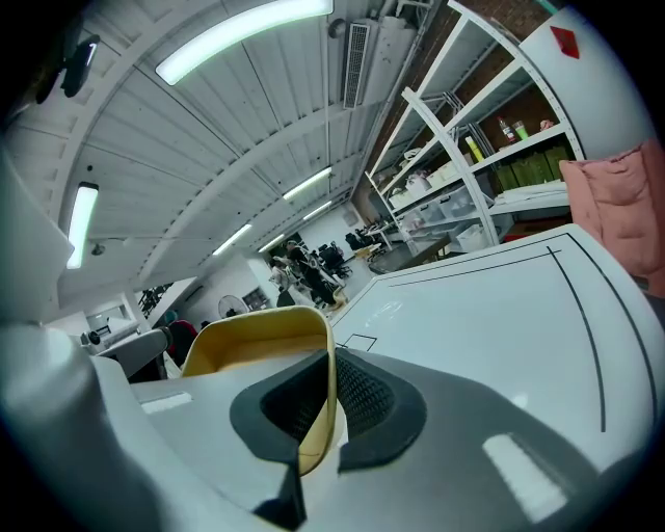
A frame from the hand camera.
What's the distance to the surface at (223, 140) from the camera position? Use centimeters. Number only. 141.8
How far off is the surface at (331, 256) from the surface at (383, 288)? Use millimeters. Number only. 4669
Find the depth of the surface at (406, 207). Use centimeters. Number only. 269.8
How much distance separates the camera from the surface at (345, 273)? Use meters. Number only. 5.079
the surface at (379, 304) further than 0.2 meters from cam Yes.
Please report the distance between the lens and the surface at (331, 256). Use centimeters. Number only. 526.1
